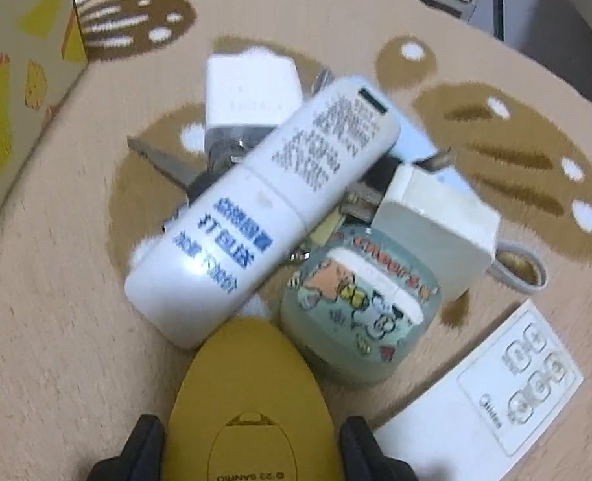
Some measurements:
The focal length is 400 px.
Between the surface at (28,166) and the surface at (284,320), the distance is 6.3 inches.
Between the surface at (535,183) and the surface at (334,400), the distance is 7.7 inches.
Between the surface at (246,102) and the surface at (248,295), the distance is 3.9 inches.
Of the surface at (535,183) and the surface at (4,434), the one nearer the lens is the surface at (4,434).
